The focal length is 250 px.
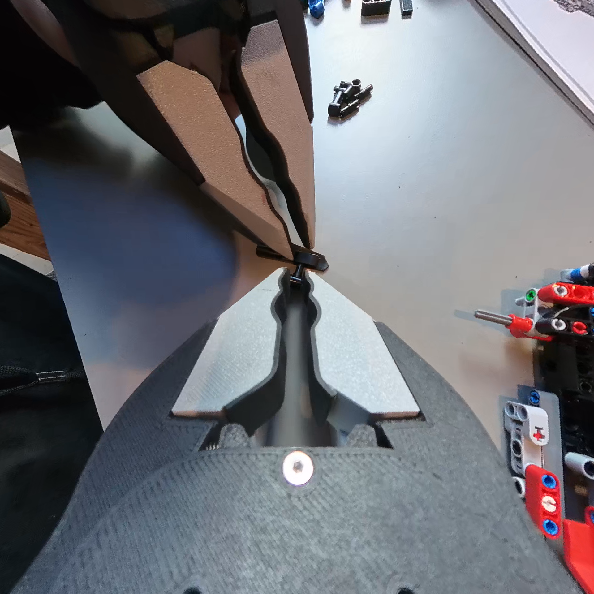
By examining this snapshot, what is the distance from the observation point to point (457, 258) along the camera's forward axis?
150 millimetres

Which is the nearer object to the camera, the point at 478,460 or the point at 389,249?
the point at 478,460

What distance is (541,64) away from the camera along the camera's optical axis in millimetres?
177

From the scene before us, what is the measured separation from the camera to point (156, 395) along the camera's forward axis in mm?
68

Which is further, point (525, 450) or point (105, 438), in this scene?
point (525, 450)

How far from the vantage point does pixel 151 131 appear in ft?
0.322

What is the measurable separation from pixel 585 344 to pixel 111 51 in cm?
22.4

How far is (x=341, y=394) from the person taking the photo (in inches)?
2.68

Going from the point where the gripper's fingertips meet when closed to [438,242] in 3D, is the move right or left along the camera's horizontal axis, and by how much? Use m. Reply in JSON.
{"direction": "right", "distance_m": 0.088}

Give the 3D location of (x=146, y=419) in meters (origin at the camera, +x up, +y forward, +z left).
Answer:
(-0.031, 0.062, 0.037)

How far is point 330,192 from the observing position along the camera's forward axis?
17.1 centimetres

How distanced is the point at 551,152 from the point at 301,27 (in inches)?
6.76

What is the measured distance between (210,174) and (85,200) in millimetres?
147

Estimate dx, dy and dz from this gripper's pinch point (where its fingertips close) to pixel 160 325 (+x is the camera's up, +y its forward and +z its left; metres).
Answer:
(-0.032, 0.006, 0.087)

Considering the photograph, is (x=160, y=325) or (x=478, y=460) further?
(x=160, y=325)

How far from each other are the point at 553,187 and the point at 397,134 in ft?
0.336

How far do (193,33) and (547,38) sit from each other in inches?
9.68

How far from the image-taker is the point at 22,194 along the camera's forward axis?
698mm

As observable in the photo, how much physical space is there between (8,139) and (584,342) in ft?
6.872

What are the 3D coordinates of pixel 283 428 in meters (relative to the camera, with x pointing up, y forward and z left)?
(-0.072, 0.137, 0.007)

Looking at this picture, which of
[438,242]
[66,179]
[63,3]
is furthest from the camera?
[66,179]

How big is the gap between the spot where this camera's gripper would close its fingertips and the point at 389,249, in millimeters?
61

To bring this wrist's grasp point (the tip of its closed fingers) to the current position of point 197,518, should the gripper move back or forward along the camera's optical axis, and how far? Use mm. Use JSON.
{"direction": "back", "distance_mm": 110}

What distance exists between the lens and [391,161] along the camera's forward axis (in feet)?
0.564

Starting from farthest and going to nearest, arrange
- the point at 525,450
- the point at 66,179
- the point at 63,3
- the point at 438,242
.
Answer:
1. the point at 66,179
2. the point at 438,242
3. the point at 525,450
4. the point at 63,3

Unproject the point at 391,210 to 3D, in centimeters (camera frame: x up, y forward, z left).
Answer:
(5.7, 16.3, -6.2)

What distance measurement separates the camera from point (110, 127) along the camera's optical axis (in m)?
0.206
